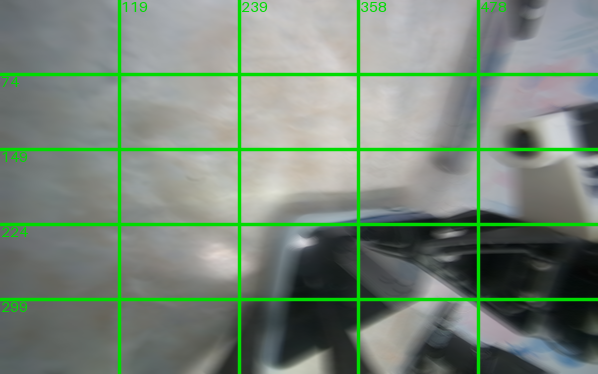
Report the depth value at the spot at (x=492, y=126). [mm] 332 millimeters.
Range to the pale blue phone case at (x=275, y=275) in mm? 92 millimeters.
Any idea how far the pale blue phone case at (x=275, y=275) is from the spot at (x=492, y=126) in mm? 426 millimeters.
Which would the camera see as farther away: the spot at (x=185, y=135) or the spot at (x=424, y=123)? The spot at (x=424, y=123).
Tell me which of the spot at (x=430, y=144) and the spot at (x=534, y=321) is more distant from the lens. The spot at (x=430, y=144).
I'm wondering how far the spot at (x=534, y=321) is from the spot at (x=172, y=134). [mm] 219 millimeters.
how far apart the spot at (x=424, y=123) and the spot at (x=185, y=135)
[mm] 179 millimeters.
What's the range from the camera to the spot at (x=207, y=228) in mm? 74 millimeters.
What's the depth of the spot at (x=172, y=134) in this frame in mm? 61 millimeters.
